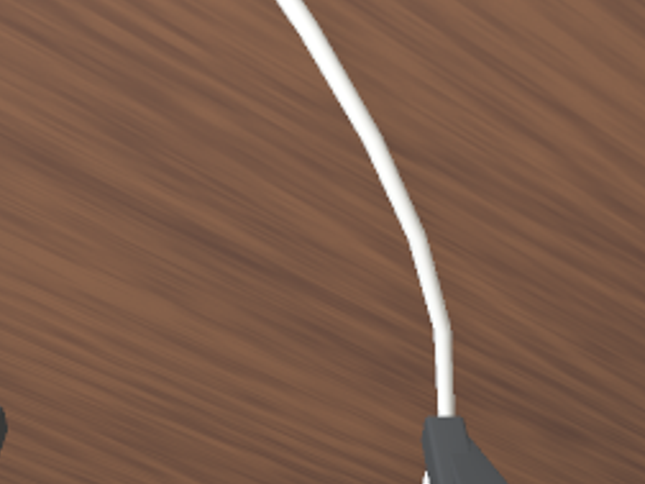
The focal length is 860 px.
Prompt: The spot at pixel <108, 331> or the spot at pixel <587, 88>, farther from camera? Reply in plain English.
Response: The spot at pixel <108, 331> is more distant.

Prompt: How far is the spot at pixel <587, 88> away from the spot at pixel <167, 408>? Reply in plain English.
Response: Roughly 6.3 inches in a straight line.

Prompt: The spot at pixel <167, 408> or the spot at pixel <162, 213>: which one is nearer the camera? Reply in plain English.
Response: That would be the spot at pixel <162, 213>.

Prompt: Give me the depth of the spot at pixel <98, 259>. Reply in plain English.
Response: Around 9.7 inches.

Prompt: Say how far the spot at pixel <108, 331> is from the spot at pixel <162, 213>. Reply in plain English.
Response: Best guess: 1.9 inches.

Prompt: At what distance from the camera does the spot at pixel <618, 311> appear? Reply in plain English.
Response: The spot at pixel <618, 311> sits about 10.2 inches away.

